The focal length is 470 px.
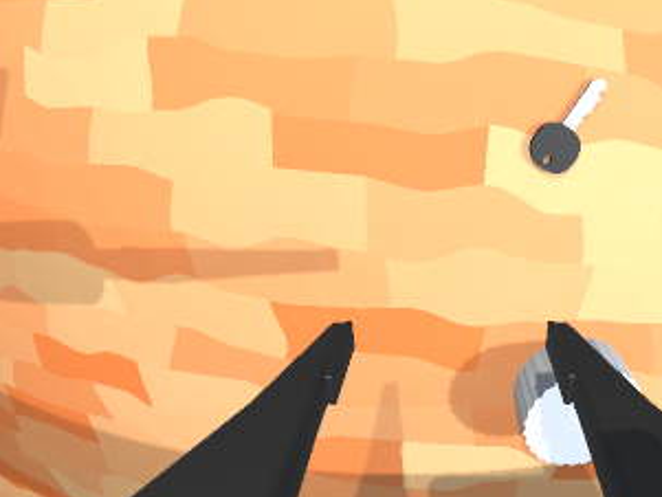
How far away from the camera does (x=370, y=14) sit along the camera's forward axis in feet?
0.578

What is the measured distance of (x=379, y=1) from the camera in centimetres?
17.4

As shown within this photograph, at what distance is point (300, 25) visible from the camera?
0.184m

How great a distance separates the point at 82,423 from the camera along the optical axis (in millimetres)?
300

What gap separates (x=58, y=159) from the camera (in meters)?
0.231

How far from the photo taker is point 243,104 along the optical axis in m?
0.200

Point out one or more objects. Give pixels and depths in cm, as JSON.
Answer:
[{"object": "cap", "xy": [548, 412], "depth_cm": 18.6}, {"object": "key", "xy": [564, 133], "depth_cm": 17.1}]

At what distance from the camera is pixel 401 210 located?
0.658 ft

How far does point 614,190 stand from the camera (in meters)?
0.177

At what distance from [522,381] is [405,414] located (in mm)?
65

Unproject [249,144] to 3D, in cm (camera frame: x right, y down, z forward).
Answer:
(-3.8, -4.6, 20.5)

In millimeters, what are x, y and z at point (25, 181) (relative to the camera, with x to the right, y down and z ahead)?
(-188, -35, 242)
